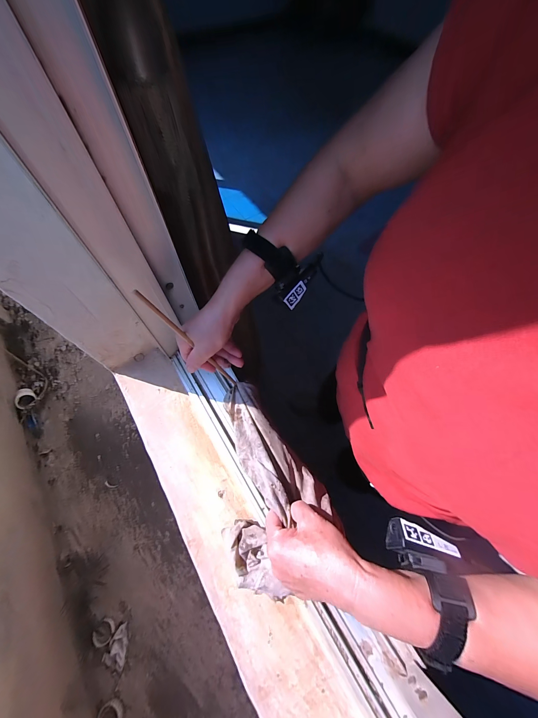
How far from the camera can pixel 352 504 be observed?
44.99 inches

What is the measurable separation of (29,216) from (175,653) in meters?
1.50

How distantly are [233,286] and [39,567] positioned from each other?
1.50 meters

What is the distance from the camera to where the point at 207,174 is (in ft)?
1.38

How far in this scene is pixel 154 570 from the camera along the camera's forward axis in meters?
1.17

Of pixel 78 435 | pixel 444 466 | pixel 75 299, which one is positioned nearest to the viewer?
pixel 444 466

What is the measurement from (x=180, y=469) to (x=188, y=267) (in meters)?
0.35

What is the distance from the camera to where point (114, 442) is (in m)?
1.43

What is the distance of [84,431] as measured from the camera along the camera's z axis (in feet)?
4.69

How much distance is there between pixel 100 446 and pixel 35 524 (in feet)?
1.25

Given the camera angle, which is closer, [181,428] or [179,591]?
[181,428]

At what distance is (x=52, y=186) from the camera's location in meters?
0.23

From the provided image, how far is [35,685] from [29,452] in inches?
34.55

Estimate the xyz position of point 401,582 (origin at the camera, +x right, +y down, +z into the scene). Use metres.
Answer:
(0.122, 0.204, 0.246)

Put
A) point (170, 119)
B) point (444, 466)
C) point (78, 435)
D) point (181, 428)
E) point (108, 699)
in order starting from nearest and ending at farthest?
point (444, 466), point (170, 119), point (181, 428), point (108, 699), point (78, 435)

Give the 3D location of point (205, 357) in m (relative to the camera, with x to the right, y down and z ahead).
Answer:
(-0.090, -0.002, 0.378)

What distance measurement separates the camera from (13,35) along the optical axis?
0.17 metres

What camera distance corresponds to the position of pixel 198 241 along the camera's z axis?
0.48 m

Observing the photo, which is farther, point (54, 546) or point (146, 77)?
point (54, 546)

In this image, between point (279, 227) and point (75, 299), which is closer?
point (279, 227)

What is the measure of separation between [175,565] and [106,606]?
0.975ft

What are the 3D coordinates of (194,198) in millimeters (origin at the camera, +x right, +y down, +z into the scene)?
(-117, -253, 422)

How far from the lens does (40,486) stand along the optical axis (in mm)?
1313
